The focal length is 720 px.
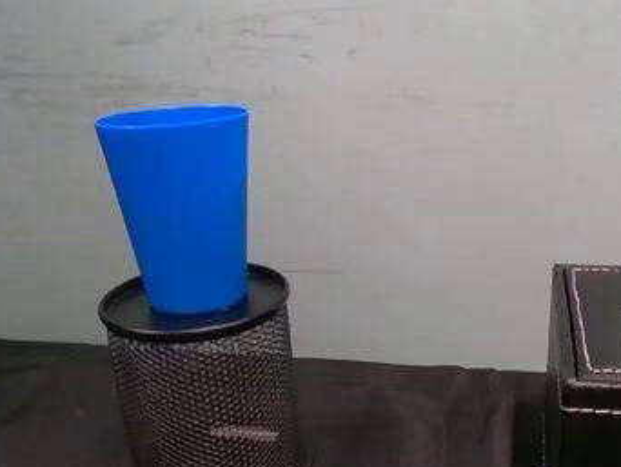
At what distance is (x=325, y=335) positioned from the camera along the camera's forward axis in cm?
80.8

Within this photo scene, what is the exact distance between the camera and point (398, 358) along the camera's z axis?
31.24 inches

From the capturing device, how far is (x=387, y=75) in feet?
2.31

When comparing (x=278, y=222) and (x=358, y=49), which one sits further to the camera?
(x=278, y=222)

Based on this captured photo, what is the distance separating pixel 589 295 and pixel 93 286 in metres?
0.68

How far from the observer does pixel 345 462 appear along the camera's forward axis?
356 mm

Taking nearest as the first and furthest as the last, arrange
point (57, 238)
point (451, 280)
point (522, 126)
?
point (522, 126) → point (451, 280) → point (57, 238)

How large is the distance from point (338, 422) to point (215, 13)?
0.48 m

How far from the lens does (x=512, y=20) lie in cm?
66.0

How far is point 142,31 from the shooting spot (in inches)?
29.84

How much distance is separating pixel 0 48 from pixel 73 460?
0.56m

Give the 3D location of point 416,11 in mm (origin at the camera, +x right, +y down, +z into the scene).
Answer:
(100, -205, 681)

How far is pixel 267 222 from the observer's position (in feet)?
2.58

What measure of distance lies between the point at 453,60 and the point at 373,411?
1.314ft

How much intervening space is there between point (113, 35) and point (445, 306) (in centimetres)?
44.1

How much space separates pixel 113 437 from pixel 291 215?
0.41 m

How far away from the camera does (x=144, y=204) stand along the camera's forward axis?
0.963ft

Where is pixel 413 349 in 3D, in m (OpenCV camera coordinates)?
(0.115, 0.130, 0.787)

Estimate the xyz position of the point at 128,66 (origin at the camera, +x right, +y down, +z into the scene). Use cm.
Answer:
(-18.4, -16.9, 77.3)

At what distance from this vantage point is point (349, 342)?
80.3cm

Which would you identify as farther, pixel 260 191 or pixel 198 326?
pixel 260 191

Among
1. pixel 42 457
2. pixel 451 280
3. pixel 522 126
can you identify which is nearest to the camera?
pixel 42 457

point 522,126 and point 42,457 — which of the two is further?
point 522,126
